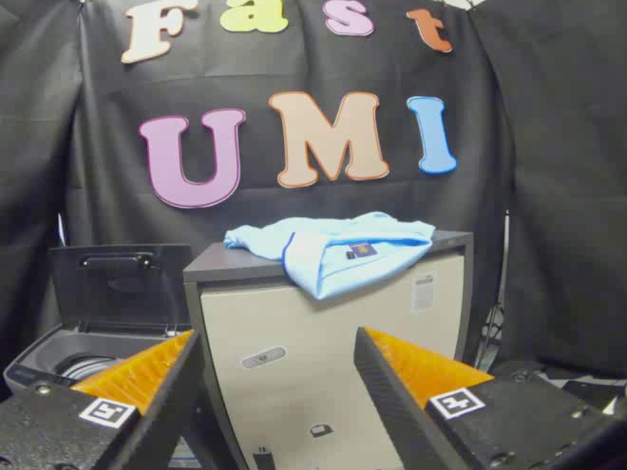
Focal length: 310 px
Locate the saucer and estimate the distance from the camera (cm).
Saucer not visible.
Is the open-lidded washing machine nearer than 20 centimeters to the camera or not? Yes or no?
No.
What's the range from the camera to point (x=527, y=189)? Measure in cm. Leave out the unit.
98.6
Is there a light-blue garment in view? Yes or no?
Yes.
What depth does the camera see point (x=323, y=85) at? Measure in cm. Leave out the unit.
82.0
